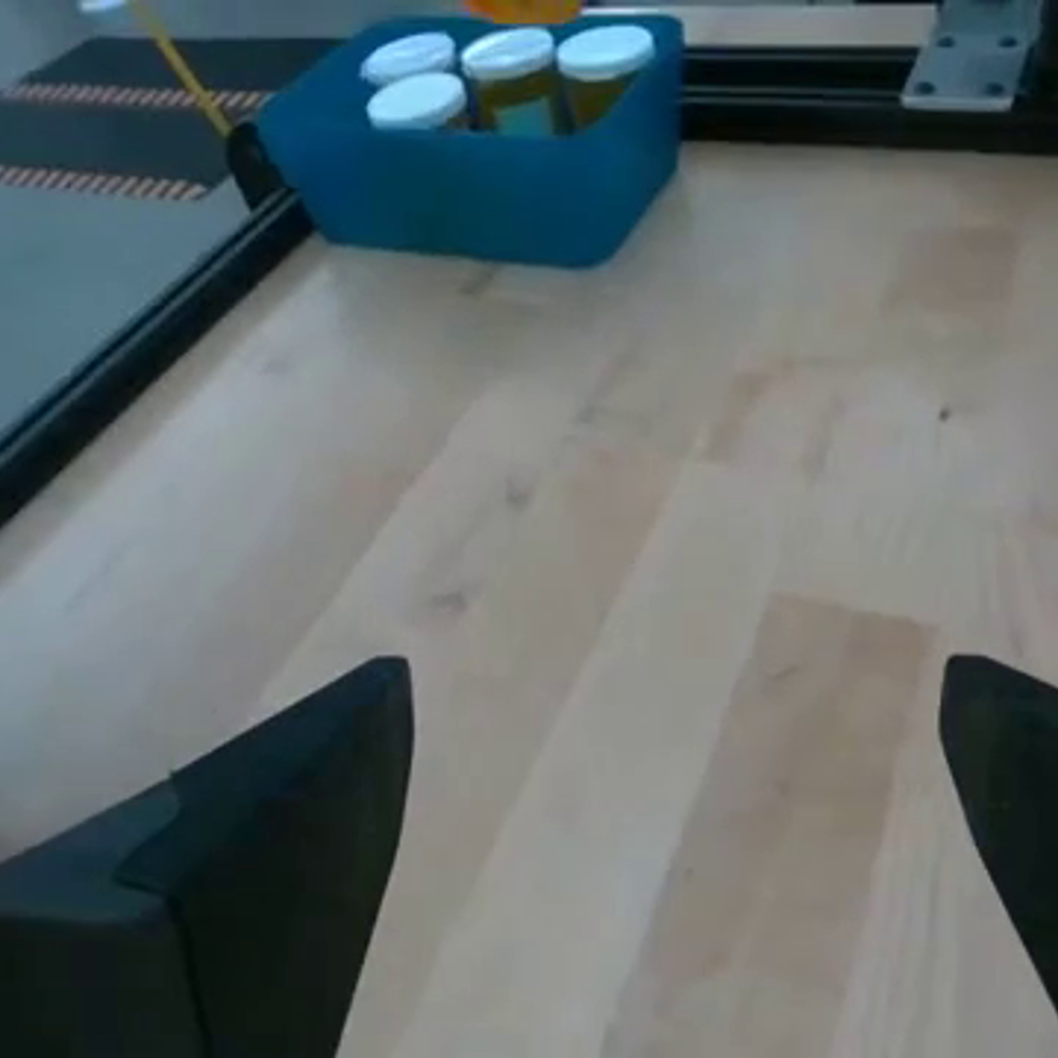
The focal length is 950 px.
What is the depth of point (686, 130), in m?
0.49
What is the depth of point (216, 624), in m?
0.32
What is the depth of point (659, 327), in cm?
39.6
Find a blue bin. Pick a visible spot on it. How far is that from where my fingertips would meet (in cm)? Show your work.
Where the fingertips would meet: at (683, 703), depth ~ 11.0 cm
Blue bin: at (480, 148), depth ~ 40.2 cm
Ahead = object depth - fingertip depth = 40.2 - 11.0 = 29.2 cm
Right of the fingertips ~ -5.9 cm
Down from the fingertips ~ -18.4 cm
Total distance = sqrt(ahead**2 + right**2 + down**2) = sqrt(29.2**2 + (-5.9)**2 + (-18.4)**2) = 35.0 cm
